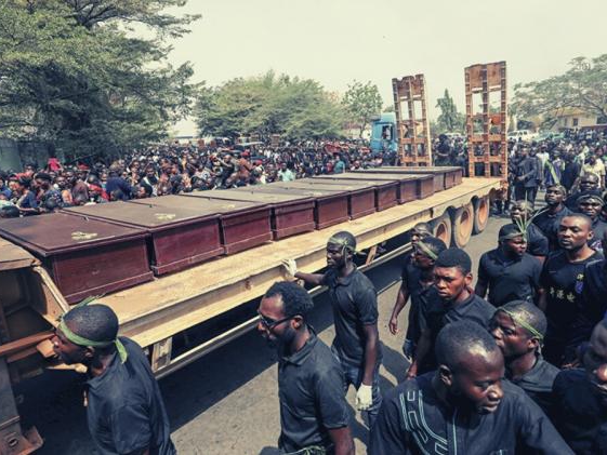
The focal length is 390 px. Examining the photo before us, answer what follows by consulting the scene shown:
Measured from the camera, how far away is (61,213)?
492cm

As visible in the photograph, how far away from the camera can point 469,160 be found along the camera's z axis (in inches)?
454

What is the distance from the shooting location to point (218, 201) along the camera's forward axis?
5.19m

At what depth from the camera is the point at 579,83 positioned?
30.0 meters

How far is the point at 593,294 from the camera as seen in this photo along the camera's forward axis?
2.84 meters

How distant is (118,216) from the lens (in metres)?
4.32

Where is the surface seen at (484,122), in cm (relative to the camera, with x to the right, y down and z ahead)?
(514, -298, 1071)

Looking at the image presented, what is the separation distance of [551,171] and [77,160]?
20.1 meters

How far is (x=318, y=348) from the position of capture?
6.85ft

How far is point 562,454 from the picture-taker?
148 centimetres

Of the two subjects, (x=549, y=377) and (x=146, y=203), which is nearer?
(x=549, y=377)

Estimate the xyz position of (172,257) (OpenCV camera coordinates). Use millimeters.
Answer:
(-1294, 301, 3900)

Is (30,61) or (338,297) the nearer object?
(338,297)

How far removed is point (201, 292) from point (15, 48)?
16.2 metres

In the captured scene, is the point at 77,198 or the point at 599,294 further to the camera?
the point at 77,198

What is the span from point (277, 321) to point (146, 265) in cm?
212

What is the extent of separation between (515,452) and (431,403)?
43cm

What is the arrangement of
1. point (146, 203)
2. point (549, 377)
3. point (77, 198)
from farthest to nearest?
1. point (77, 198)
2. point (146, 203)
3. point (549, 377)

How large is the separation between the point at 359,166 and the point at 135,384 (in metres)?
16.3

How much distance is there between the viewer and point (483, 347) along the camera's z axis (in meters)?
1.47

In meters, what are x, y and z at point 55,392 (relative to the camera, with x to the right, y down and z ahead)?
(-2.75, 1.84, 4.43)

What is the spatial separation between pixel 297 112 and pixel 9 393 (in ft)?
136

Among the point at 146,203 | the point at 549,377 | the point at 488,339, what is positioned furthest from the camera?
the point at 146,203
